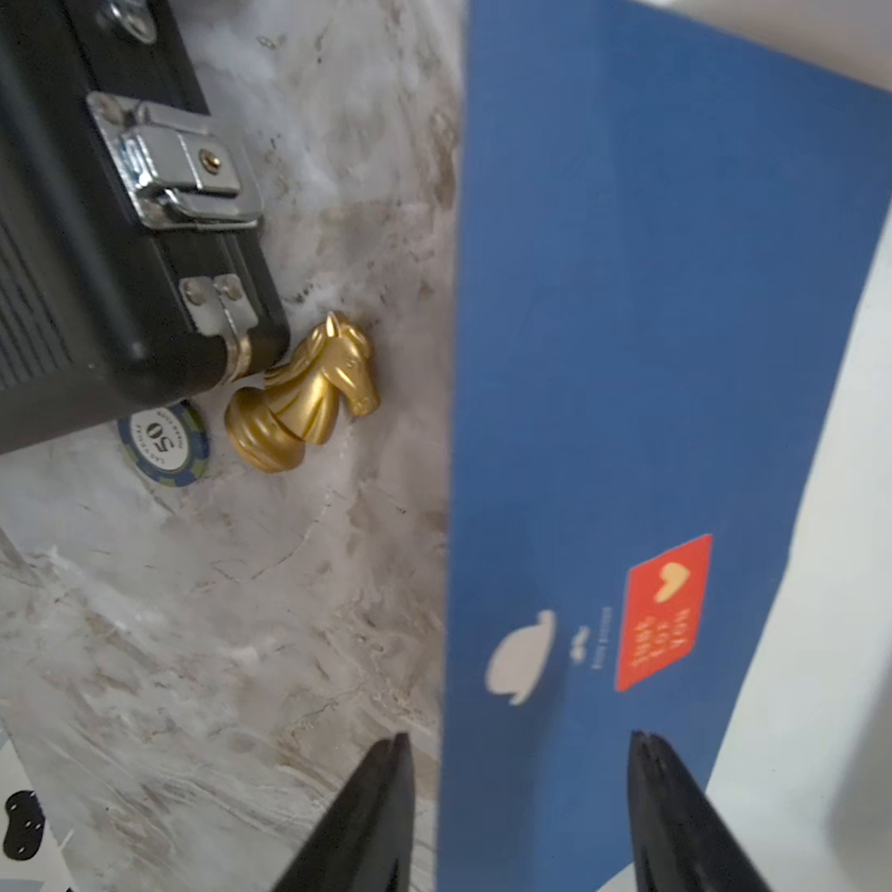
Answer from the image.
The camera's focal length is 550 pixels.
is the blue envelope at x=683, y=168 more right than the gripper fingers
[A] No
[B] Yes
B
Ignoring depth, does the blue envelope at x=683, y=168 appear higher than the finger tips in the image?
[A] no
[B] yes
B
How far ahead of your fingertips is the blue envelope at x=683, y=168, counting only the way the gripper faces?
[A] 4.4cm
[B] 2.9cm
B
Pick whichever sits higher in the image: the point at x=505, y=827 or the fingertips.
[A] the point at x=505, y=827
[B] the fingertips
B
